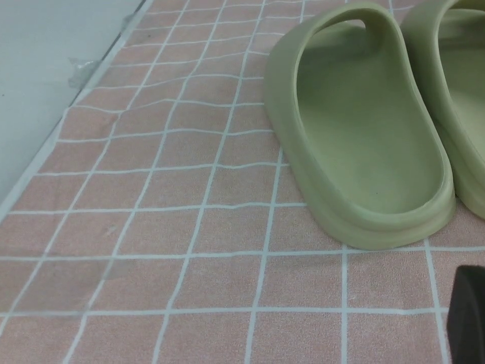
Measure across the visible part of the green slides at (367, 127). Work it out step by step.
True span ≈ 9.6 cm
Opposite edges: (287, 157), (425, 106)
Span in the image = √((425 - 287)² + (157 - 106)²) = 147 px
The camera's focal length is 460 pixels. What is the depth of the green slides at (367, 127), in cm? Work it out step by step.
Distance = focal length · true span / span in the image = 460 · 9.6 / 147 = 30.0 cm
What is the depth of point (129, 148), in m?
0.364
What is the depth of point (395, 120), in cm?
30.9
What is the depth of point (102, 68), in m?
0.468
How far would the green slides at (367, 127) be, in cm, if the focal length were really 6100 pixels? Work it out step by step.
Distance = focal length · true span / span in the image = 6100 · 9.6 / 147 = 398.4 cm
